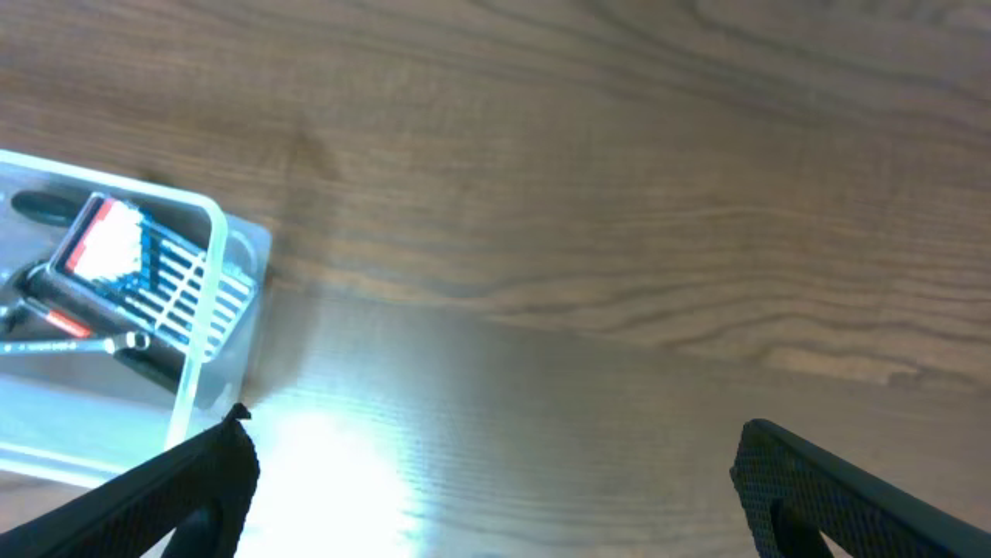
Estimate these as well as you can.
Query: How far is the container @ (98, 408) from the end of the gripper fingers? A rough figure will do. Don't use digits.
Result: Forty-four centimetres.
